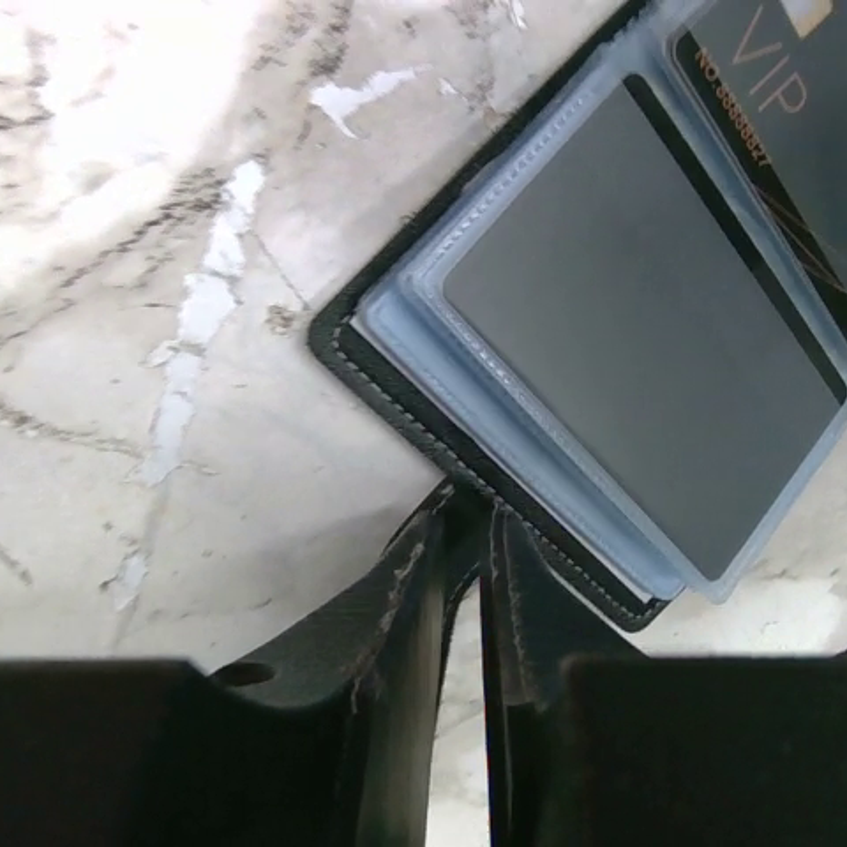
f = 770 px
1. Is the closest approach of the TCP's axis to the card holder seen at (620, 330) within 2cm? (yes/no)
no
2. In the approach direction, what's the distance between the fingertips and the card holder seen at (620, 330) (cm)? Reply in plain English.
About 2.3cm along the axis.
